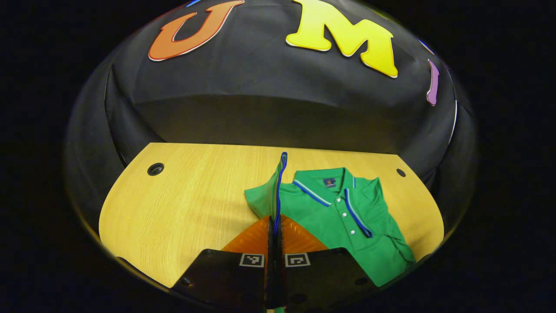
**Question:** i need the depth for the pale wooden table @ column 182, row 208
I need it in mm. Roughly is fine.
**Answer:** around 199 mm

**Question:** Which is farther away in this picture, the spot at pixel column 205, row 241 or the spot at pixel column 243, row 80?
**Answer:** the spot at pixel column 243, row 80

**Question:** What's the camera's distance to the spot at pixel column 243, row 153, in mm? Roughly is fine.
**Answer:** around 347 mm

